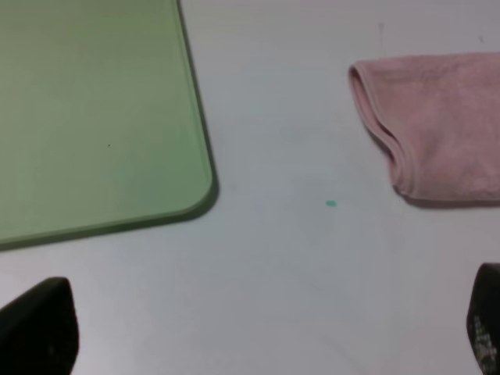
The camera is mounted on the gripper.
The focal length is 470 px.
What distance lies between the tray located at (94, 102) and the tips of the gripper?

Around 384 mm to the tray located at (94, 102).

